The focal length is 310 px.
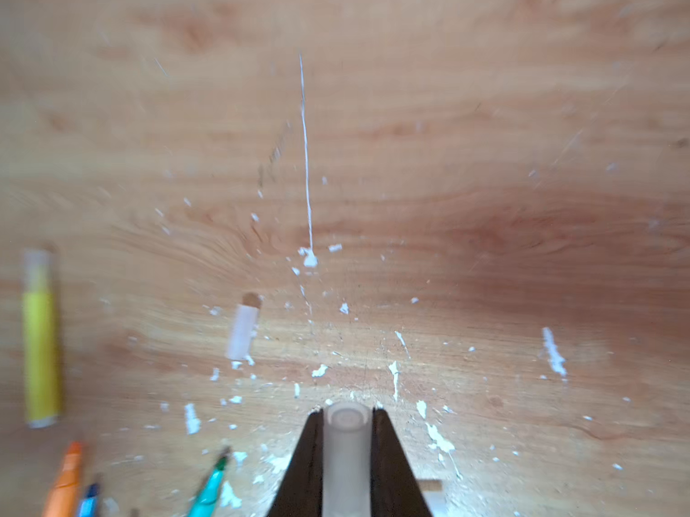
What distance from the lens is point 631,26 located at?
0.225 m

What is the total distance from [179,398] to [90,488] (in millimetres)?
84

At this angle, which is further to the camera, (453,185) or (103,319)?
(103,319)

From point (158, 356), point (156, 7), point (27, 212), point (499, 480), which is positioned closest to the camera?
point (499, 480)

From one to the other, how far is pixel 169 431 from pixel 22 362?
0.151 meters

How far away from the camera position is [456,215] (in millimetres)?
223

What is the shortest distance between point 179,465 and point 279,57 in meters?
0.320

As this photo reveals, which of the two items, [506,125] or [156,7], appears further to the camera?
[156,7]

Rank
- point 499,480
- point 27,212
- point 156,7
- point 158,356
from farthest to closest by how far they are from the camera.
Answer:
point 156,7 > point 27,212 > point 158,356 > point 499,480

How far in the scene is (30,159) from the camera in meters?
0.303

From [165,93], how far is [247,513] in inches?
13.19

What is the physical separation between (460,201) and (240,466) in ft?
0.777

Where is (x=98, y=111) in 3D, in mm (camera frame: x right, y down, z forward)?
(-242, -136, 299)

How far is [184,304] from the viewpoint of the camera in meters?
0.247

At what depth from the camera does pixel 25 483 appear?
24.3 centimetres

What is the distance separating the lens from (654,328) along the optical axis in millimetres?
190

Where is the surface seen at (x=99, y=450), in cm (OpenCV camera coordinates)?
(-18.7, 13.7, 23.7)

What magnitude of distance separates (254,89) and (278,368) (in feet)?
0.737

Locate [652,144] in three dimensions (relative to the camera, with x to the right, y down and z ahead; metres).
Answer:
(0.214, -0.074, 0.208)

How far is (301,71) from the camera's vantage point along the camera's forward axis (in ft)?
0.876

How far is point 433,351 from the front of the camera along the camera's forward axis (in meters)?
0.209

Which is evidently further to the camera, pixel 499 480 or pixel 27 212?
pixel 27 212

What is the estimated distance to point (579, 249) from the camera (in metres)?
0.205
